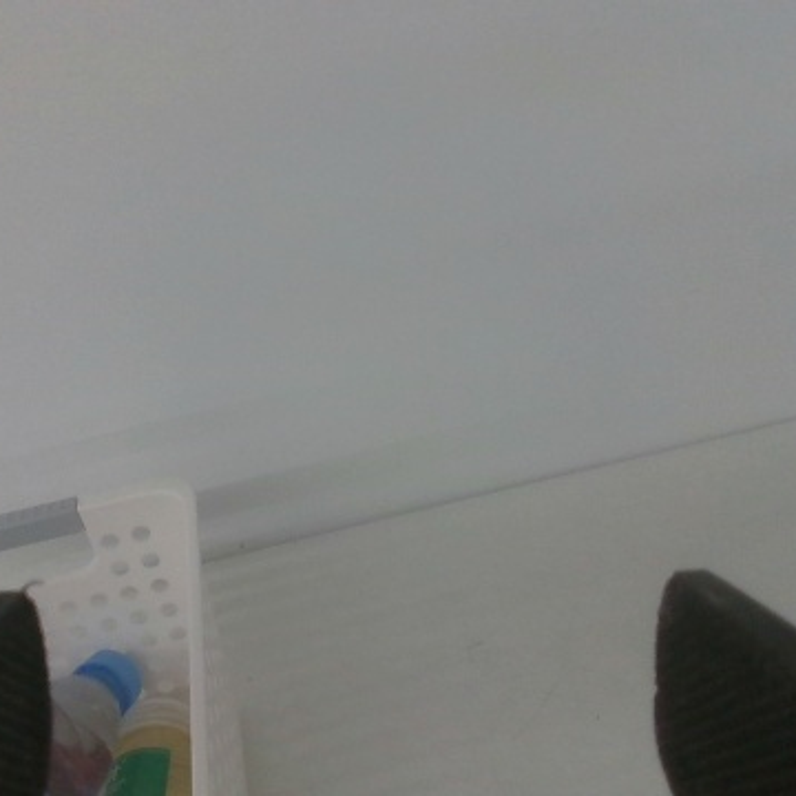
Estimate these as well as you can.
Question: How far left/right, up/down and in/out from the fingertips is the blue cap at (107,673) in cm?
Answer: 10.6 cm left; 22.7 cm down; 29.7 cm forward

